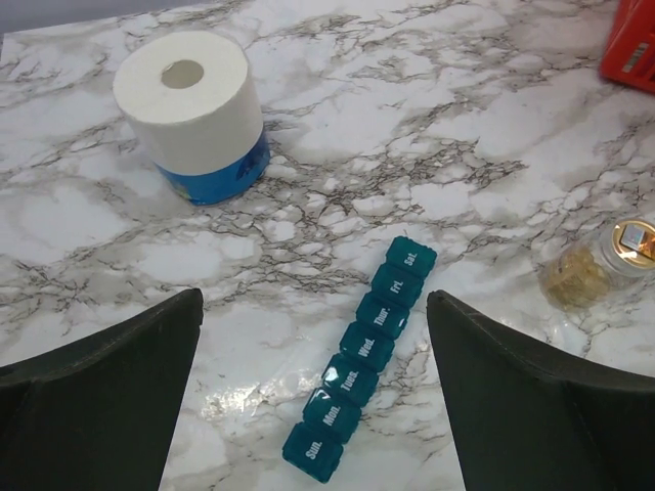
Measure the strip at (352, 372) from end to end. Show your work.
True size ≈ 20.0 cm
Edges: (303, 470), (417, 243)
Size in pixels = √((417 - 303)² + (470 - 243)²) = 254 px
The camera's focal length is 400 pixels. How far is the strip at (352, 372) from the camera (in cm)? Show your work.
Distance = focal length · true size / size in pixels = 400 · 20.0 / 254 = 31.5 cm
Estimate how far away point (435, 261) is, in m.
0.368
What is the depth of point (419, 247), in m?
0.348
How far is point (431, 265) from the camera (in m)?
0.342
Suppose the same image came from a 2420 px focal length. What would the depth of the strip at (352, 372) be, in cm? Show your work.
Distance = focal length · true size / size in pixels = 2420 · 20.0 / 254 = 190.6 cm
